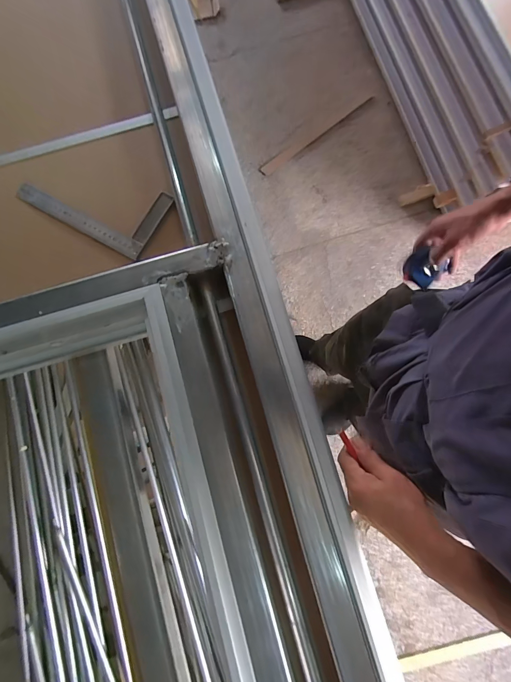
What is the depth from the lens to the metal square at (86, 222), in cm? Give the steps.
Edge pixels: (20, 186), (143, 251)
Actual size parallel to the image plane ≈ 22.9 cm
Size in the image = √((143 − 20)² + (251 − 186)²) = 139 px
Focal length ≈ 310 px
Depth = focal length × actual size / size in the image = 310 × 22.9 / 139 = 51.1 cm
